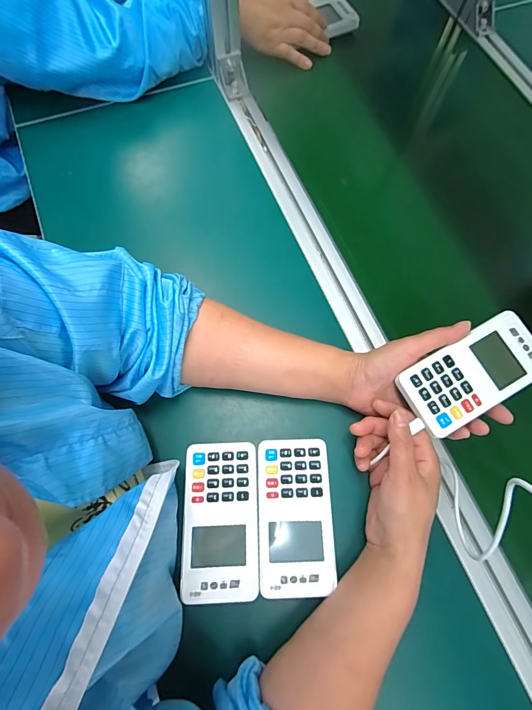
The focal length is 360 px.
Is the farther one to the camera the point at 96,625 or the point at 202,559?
the point at 202,559

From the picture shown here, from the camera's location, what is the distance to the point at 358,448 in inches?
13.44

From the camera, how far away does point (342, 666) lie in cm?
27.6

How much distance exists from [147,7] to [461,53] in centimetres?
56.2

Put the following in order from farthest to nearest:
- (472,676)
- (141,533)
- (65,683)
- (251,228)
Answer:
(251,228) → (472,676) → (141,533) → (65,683)

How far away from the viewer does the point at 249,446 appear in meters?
0.368

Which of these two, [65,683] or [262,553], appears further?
[262,553]

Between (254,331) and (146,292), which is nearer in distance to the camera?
(146,292)

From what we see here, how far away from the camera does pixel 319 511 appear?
0.346 meters

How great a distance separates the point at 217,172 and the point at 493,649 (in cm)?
62.2

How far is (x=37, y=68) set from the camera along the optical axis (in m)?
0.457

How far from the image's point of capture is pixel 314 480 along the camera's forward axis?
14.02 inches

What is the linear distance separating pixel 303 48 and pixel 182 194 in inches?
12.89

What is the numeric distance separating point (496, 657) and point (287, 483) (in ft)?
0.810

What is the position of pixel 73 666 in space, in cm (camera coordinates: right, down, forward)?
(-9.0, 14.6, 17.2)

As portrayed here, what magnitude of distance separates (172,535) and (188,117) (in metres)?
0.561

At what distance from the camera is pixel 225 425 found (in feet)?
1.281

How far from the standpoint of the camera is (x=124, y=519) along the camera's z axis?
23.9 centimetres

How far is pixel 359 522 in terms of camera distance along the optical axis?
1.158 feet

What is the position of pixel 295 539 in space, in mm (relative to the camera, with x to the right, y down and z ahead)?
(28, 173, 338)

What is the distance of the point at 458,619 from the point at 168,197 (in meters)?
0.584

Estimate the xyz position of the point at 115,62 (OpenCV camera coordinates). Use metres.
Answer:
(-0.198, -0.384, 0.477)

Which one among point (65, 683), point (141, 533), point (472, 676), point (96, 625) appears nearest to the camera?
point (65, 683)
